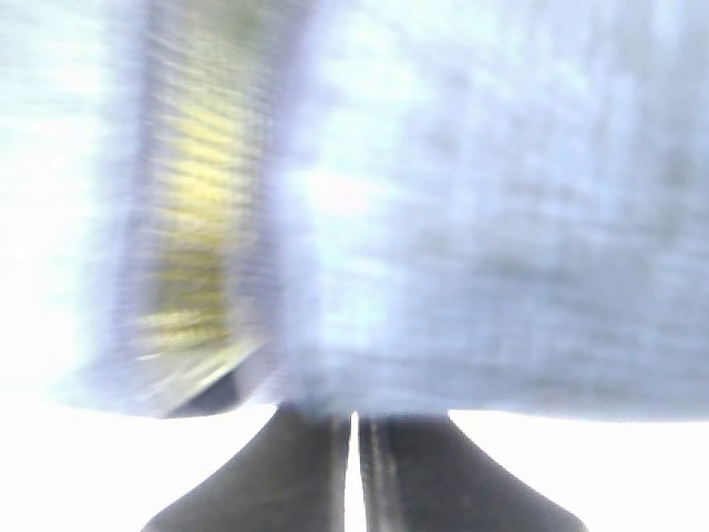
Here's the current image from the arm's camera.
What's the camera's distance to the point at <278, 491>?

6.3 cm.

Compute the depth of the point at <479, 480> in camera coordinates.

6.5 cm.

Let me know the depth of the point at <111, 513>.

28.7 cm.

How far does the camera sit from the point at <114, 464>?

29.0 cm.

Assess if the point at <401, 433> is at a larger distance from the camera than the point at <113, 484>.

No.

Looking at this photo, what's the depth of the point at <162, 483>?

26.9 cm.

